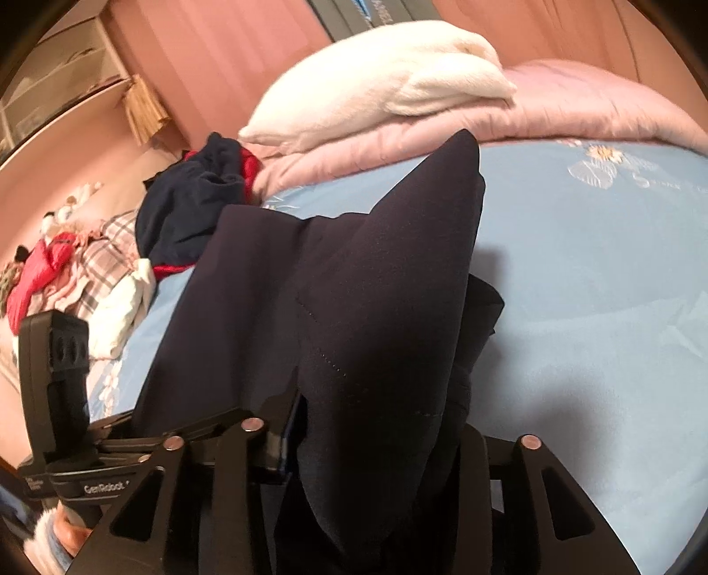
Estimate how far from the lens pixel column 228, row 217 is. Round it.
23 cm.
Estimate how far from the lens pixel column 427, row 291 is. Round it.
8 cm.
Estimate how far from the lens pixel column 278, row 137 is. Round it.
46 cm.
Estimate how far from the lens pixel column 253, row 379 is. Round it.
16 cm.
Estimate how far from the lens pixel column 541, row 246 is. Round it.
18 cm.
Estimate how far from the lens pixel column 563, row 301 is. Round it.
14 cm.
